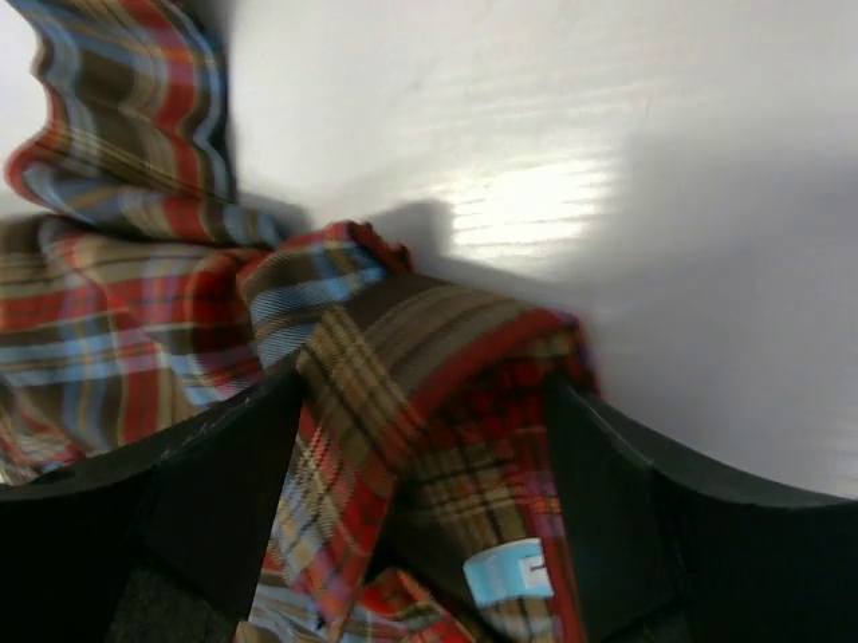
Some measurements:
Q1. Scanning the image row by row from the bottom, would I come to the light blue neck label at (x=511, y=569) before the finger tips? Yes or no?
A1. Yes.

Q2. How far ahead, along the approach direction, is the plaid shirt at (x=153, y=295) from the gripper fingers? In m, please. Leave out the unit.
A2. 0.042

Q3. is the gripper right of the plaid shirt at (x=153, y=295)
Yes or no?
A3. Yes.

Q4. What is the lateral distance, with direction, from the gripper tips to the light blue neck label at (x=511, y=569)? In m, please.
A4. right 0.026

